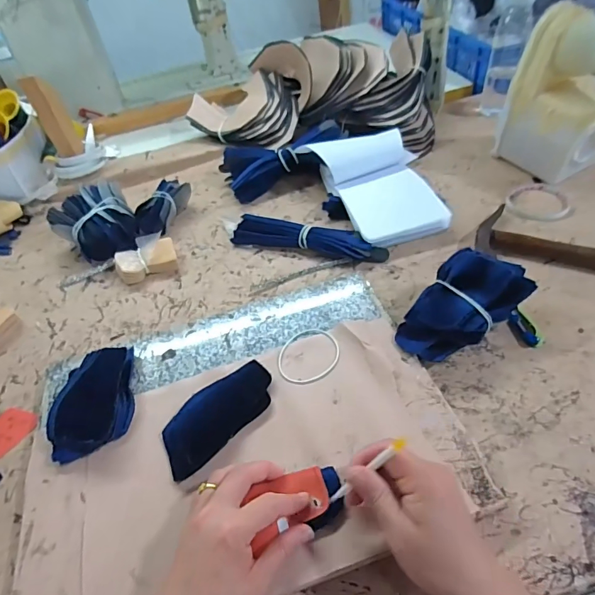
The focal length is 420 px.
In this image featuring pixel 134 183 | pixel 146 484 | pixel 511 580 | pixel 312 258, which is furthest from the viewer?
pixel 134 183

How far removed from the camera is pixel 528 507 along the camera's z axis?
0.35 metres

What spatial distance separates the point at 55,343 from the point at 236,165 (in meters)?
0.39

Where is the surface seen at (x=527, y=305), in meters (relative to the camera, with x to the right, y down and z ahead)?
(0.271, 0.009, 0.498)

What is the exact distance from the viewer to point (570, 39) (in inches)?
21.72

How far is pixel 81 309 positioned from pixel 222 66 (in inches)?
27.31

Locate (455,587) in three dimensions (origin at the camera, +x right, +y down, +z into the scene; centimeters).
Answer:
(10.0, 18.3, 26.6)

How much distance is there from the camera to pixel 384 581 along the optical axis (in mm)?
332

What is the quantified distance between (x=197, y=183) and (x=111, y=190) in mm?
155

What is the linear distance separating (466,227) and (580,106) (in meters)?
0.21

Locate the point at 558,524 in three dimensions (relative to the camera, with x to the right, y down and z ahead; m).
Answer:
(0.214, 0.186, 0.345)

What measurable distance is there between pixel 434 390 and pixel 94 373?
35.4cm

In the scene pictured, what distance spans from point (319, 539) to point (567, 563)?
192 mm

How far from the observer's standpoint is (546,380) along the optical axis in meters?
0.43

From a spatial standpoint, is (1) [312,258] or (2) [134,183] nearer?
(1) [312,258]

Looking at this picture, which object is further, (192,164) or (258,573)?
(192,164)

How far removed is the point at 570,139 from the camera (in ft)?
1.89

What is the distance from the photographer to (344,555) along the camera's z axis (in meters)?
0.33

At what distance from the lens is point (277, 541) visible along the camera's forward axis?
0.32 meters

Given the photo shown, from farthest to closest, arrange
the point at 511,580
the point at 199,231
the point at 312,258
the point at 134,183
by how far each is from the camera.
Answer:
the point at 134,183 > the point at 199,231 > the point at 312,258 > the point at 511,580

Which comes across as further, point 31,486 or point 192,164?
point 192,164

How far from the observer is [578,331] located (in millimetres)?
467

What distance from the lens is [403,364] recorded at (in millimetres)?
436
